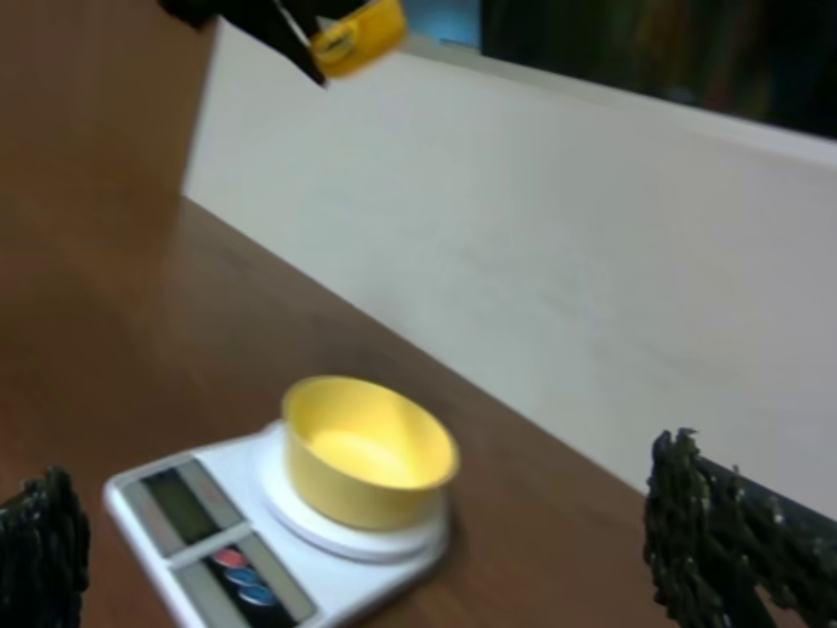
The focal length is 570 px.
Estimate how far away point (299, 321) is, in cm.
71.1
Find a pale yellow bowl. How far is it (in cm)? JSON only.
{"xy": [372, 447], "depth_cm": 42.0}
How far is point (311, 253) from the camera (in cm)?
90.2
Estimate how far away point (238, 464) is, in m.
0.40
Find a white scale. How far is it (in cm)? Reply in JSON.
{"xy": [255, 566], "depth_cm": 32.2}
